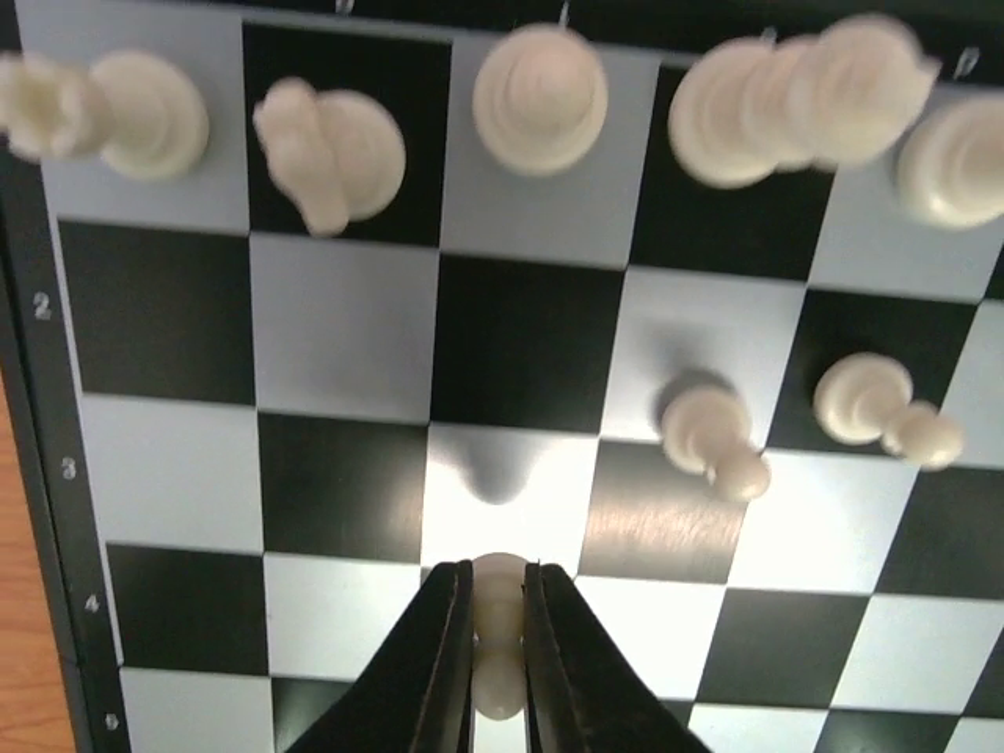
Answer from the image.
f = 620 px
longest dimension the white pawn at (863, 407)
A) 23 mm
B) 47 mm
A)
